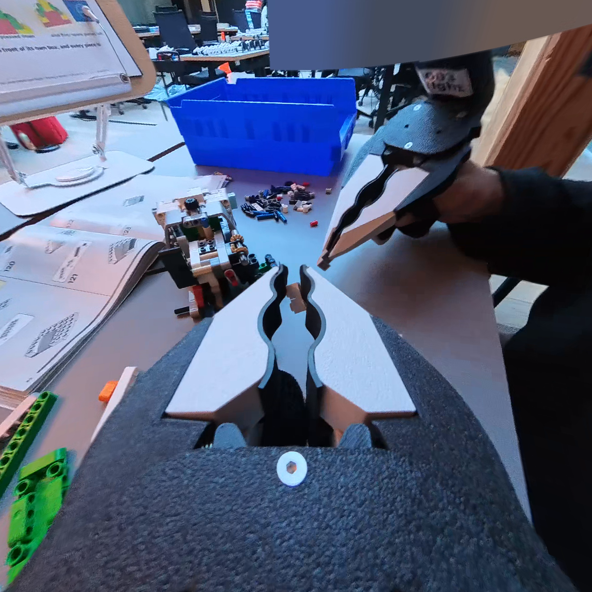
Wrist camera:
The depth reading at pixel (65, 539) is 0.044 m.
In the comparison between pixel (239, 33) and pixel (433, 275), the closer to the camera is pixel (433, 275).
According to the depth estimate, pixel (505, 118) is 0.588 m from the camera.
